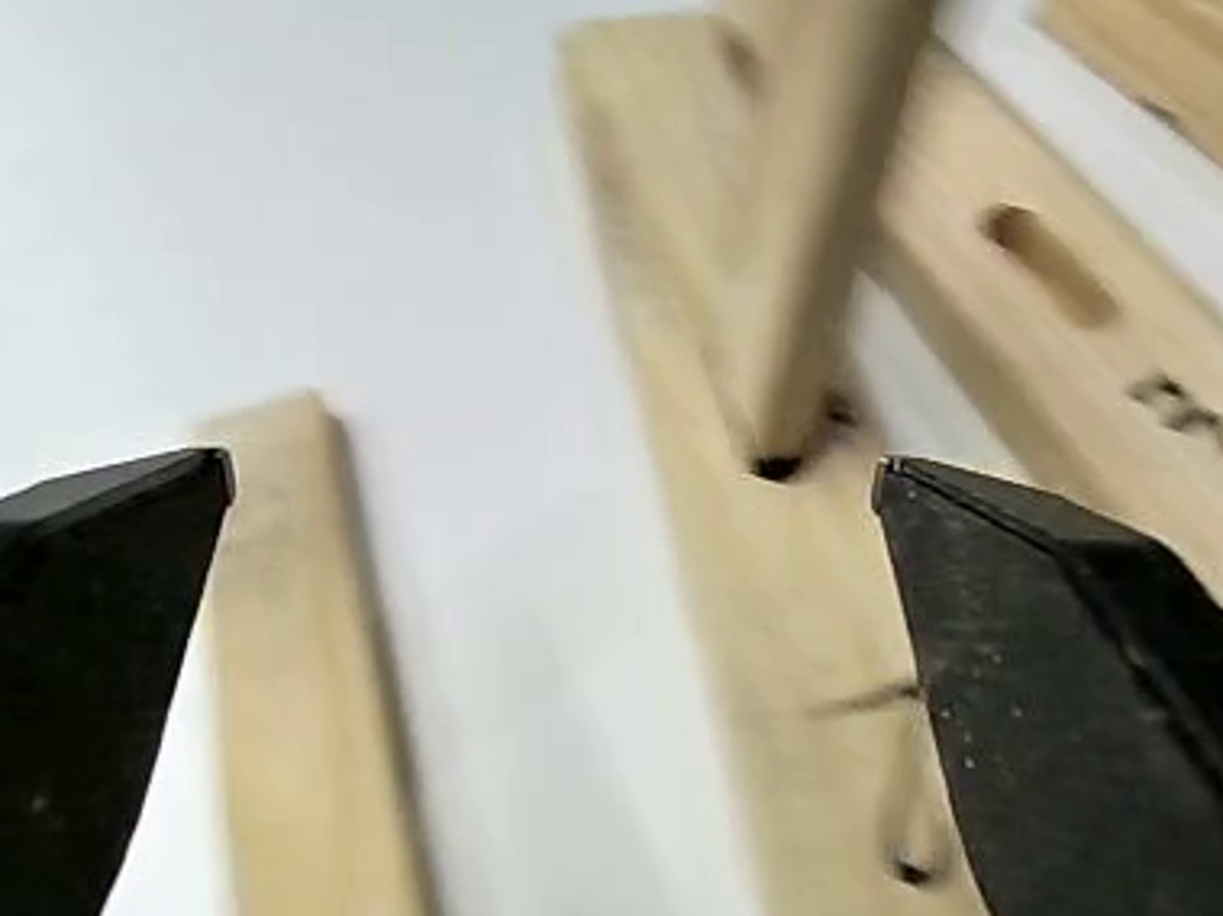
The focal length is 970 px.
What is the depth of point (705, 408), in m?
0.169
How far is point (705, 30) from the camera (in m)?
0.215
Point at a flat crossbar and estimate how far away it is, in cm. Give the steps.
Position in the image: (337, 782)
Endpoints: (213, 766), (402, 747)
Apparent span = √((402 - 213)² + (766 - 747)²) = 190 px
Actual span ≈ 2.8 cm
Distance from the camera = focal length × actual span / apparent span = 970 × 2.8 / 190 = 14.3 cm
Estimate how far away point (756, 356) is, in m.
0.148
